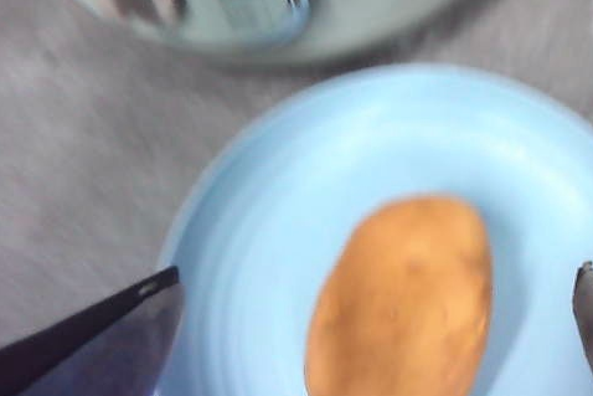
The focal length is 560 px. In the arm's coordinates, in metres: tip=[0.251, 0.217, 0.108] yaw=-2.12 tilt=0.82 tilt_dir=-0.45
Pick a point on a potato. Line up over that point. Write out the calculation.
Potato: at (402, 318)
Going straight down, the gripper lands at: (391, 316)
Error right in the image ≈ 0.004 m
Error up in the image ≈ 0.000 m
Image right, in the arm's axes = (cos(yaw), sin(yaw)) = (cos(-2.12), sin(-2.12)) = (-0.522, -0.853)
Image up, in the arm's axes = (-sin(yaw), cos(yaw)) = (0.853, -0.522)
Move = error right * image right + error up * image up = 0.004 * (-0.522, -0.853) + 0.000 * (0.853, -0.522) = (-0.002, -0.003) m
Target = tip + move = (0.251, 0.217) + (-0.002, -0.003) = (0.249, 0.214) m
Length of the move = sqrt((-0.002)^2 + (-0.003)^2) = 0.004 m
Lined up already (within 0.02 m)? 0.004 < 0.02, so yes
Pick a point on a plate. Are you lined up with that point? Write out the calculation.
Plate: at (557, 164)
Going straight down, the gripper lands at: (391, 316)
Error right in the image ≈ 0.067 m
Error up in the image ≈ 0.073 m
Image right, in the arm's axes = (cos(yaw), sin(yaw)) = (cos(-2.12), sin(-2.12)) = (-0.522, -0.853)
Image up, in the arm's axes = (-sin(yaw), cos(yaw)) = (0.853, -0.522)
Move = error right * image right + error up * image up = 0.067 * (-0.522, -0.853) + 0.073 * (0.853, -0.522) = (0.027, -0.095) m
Target = tip + move = (0.251, 0.217) + (0.027, -0.095) = (0.278, 0.122) m
Length of the move = sqrt(0.027^2 + (-0.095)^2) = 0.099 m
Lined up (within 0.02 m)? 0.099 >= 0.02, so no
